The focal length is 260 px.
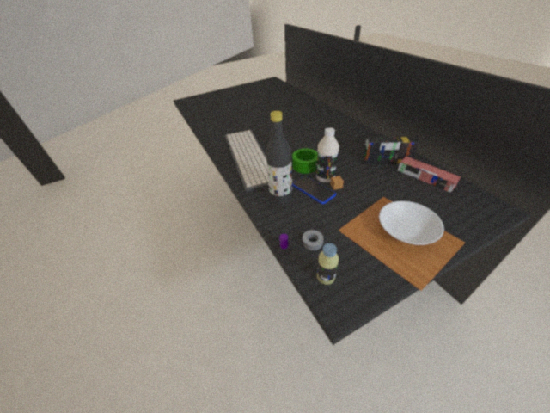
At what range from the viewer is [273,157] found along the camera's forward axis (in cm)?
75.8

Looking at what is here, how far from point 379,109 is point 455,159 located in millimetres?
422

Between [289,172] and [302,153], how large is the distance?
264 mm

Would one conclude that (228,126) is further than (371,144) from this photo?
Yes

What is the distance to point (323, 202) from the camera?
867 millimetres

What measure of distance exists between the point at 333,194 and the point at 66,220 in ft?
6.310

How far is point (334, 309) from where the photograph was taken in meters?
0.610

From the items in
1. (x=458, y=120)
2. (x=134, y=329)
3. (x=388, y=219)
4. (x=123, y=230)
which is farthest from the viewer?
(x=123, y=230)

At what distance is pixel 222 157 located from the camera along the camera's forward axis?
111.6cm

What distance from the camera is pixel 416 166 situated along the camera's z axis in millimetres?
928

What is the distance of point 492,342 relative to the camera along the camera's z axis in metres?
1.126

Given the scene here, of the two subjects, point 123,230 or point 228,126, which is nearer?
point 228,126

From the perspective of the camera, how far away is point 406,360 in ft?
3.592

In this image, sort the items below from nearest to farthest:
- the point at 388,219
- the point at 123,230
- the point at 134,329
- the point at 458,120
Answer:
the point at 388,219, the point at 458,120, the point at 134,329, the point at 123,230

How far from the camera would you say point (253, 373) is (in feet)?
3.575

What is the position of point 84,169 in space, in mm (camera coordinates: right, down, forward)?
(-1680, -322, 2306)

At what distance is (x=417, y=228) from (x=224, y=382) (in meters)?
0.957

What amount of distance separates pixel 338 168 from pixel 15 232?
218.1 centimetres

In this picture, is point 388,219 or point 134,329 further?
point 134,329

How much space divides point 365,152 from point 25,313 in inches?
72.15

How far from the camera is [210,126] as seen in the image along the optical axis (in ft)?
4.388

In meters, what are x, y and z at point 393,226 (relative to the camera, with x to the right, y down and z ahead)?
(0.351, 0.060, 0.777)

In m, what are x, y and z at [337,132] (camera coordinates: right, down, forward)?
(0.292, -0.348, 1.223)
